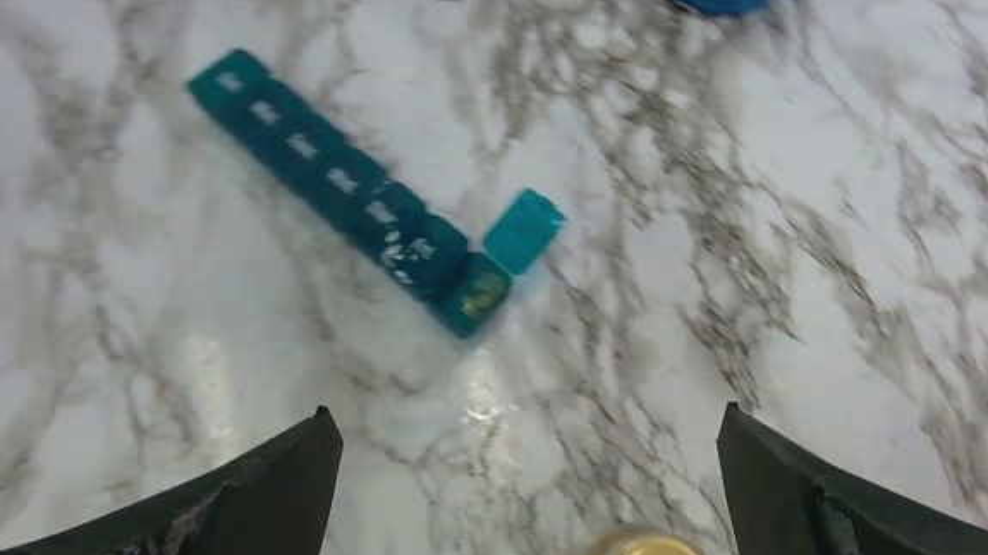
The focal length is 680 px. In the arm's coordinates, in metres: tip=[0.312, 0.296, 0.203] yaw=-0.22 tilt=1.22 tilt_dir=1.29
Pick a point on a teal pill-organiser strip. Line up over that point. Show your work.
Teal pill-organiser strip: pixel (425, 255)
Where the gripper would land: (485, 516)
Offset right in the image ≈ -0.035 m
Offset up in the image ≈ 0.124 m
Image right, in the arm's axes = (cos(yaw), sin(yaw)) = (cos(-0.22), sin(-0.22)) = (0.976, -0.218)
Image up, in the arm's axes = (-sin(yaw), cos(yaw)) = (0.218, 0.976)
Move = offset right × image right + offset up × image up = -0.035 × (0.976, -0.218) + 0.124 × (0.218, 0.976) = (-0.007, 0.129) m
Goal = tip + move = (0.312, 0.296) + (-0.007, 0.129) = (0.305, 0.425) m
Distance to move = √((-0.007)² + 0.129²) = 0.129 m
Lined up before moving (within 0.02 m)? 0.129 ≥ 0.02, so no
